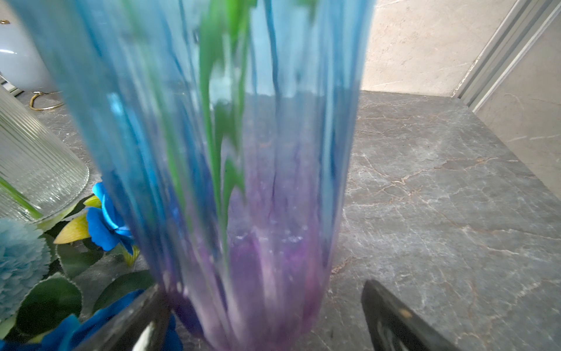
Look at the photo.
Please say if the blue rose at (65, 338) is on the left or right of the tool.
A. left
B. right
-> A
